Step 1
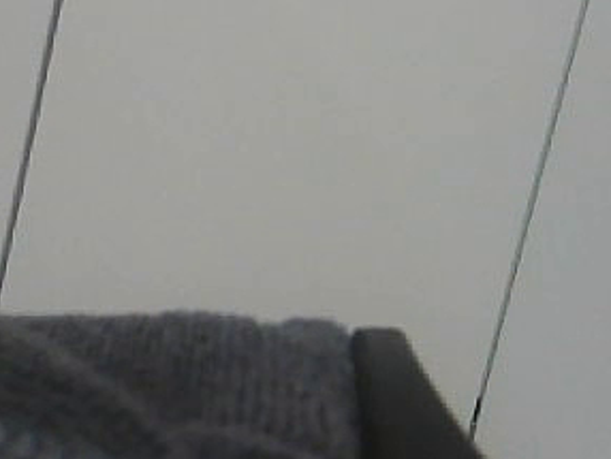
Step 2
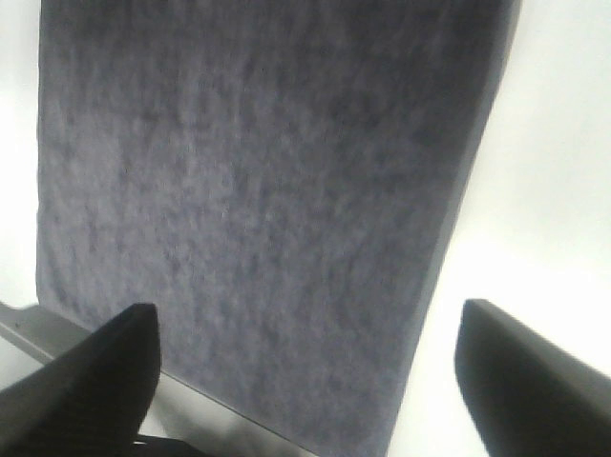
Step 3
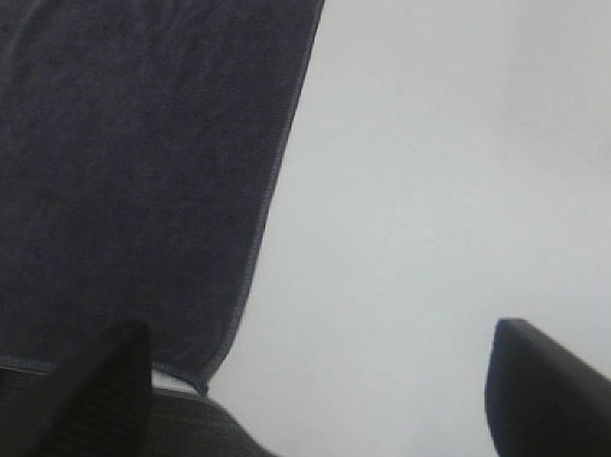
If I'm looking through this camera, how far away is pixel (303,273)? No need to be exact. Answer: approximately 38 cm
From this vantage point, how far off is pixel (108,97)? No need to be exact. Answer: approximately 48 cm
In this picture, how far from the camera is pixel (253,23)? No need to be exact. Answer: approximately 51 cm
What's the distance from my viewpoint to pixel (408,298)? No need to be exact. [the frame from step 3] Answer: approximately 37 cm
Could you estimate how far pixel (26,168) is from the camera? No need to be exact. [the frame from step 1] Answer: approximately 56 cm
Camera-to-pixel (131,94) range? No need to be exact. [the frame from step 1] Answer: approximately 55 cm
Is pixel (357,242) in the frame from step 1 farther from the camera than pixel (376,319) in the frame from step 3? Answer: yes
